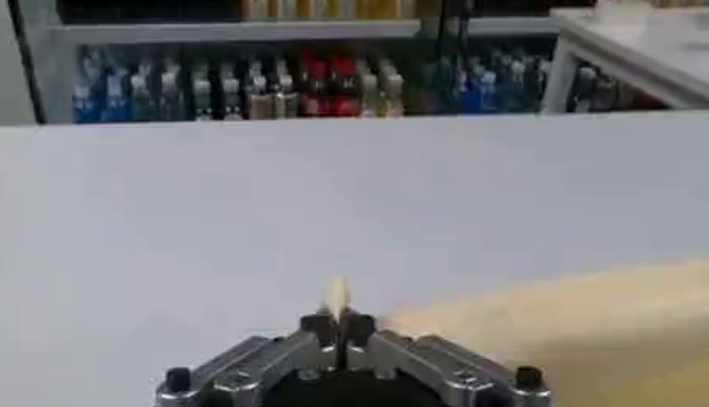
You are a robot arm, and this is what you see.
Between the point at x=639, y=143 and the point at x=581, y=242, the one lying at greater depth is the point at x=639, y=143.
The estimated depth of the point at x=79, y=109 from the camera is 1.227 m.
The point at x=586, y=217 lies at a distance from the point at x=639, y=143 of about 0.198 m.
